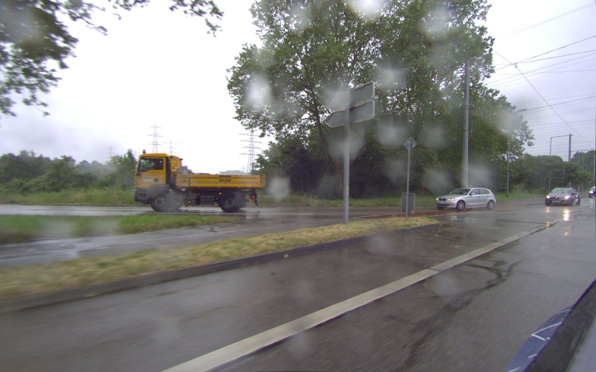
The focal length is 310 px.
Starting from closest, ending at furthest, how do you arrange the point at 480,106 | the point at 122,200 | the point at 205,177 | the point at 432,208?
1. the point at 205,177
2. the point at 432,208
3. the point at 122,200
4. the point at 480,106

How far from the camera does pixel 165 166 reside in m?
16.3

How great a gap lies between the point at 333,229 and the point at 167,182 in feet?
35.4

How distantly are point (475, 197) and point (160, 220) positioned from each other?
18.3 meters

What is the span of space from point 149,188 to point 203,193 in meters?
2.73

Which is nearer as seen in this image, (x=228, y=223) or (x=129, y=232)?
(x=129, y=232)

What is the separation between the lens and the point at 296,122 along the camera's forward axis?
27065mm

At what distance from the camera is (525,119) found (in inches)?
1403

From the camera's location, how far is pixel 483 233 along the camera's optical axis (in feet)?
30.5

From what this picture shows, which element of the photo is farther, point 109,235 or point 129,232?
point 129,232

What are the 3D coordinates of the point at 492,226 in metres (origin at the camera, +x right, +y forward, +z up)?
(7.09, 11.02, -1.50)

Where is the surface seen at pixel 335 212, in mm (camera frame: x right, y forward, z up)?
(2191, 16153, -1520)

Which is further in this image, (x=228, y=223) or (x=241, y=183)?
(x=241, y=183)

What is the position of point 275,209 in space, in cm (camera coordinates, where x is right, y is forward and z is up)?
(-105, 1792, -152)

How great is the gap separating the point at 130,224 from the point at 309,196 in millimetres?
18105

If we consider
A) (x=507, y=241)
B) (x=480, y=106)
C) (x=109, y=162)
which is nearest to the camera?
(x=507, y=241)

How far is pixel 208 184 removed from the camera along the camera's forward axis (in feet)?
52.7

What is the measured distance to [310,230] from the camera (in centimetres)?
891

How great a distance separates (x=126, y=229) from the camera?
9122 mm

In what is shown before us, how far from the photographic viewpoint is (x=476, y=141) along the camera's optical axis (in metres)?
27.1

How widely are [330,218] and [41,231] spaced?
958 cm

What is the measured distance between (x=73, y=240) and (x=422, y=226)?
10.2m

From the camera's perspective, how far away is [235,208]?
16131 millimetres
